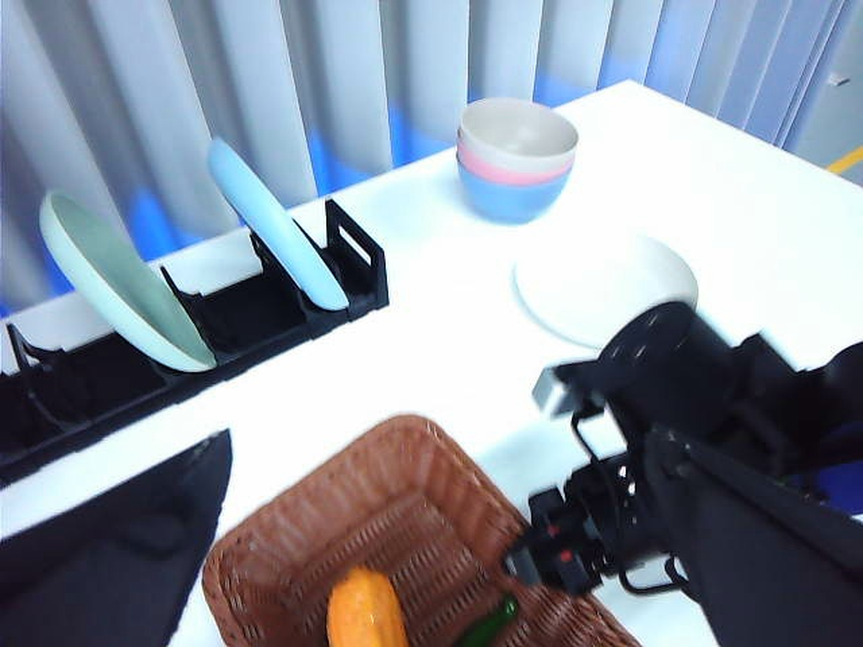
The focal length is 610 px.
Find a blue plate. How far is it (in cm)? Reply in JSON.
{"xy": [277, 223], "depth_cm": 52.2}
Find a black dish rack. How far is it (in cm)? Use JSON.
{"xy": [271, 303], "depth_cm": 66.2}
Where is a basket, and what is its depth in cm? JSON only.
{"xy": [393, 500], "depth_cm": 51.0}
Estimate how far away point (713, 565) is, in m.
0.083
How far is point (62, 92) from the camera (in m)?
0.604
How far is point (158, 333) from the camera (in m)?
0.511
